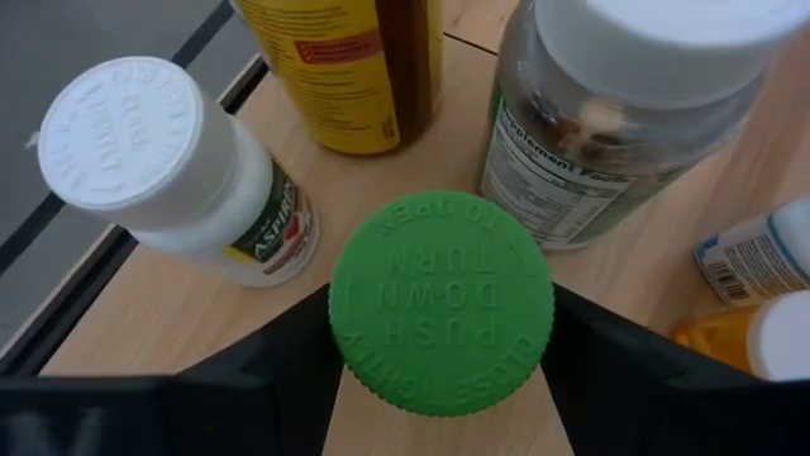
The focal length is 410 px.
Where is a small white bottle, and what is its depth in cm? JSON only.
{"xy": [177, 171], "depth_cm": 9.7}
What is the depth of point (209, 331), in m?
0.179
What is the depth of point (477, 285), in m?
0.079
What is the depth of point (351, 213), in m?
0.190
